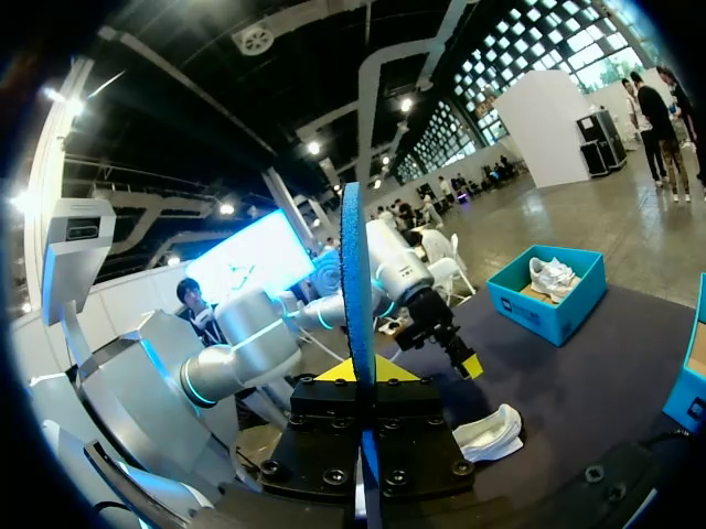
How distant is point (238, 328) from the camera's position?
1.205 ft

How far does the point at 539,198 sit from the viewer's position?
3.851m

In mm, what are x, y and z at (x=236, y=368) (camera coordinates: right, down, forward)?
(-248, 184, 357)

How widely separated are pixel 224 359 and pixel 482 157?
8004 mm

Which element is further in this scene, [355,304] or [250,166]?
[250,166]

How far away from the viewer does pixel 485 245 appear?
355.0 cm

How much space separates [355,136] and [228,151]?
386.9 cm

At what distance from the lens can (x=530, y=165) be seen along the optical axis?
14.588 ft

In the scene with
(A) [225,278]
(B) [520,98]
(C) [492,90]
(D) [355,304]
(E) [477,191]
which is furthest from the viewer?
(E) [477,191]

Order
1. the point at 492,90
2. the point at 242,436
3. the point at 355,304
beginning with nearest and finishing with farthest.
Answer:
the point at 355,304
the point at 242,436
the point at 492,90

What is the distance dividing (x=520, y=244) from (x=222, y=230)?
6.964 m

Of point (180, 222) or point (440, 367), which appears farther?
point (180, 222)

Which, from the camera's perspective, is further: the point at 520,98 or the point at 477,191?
the point at 477,191

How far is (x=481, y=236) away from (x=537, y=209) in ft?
4.330

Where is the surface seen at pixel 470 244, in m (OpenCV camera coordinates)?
(1.904, -0.503, 4.037)

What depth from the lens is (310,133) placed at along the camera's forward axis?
5465 millimetres

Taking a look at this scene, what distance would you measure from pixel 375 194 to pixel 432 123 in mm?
3338

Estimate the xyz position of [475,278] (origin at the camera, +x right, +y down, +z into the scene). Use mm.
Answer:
(1391, 95, 2787)

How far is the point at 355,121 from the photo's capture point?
5.862 m

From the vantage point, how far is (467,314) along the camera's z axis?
0.935 m

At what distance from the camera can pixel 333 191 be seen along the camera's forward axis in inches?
273.13

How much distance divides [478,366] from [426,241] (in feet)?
6.762

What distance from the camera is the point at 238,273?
1740 millimetres
